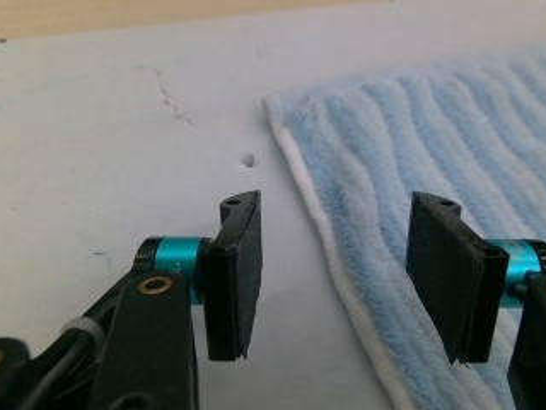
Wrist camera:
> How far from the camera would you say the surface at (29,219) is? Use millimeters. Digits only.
124
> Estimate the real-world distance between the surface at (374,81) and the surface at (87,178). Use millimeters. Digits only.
131
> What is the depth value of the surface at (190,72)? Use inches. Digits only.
6.6
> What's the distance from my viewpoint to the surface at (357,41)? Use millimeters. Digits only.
193
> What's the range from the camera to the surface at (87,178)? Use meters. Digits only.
0.134
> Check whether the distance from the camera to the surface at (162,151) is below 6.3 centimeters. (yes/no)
No.
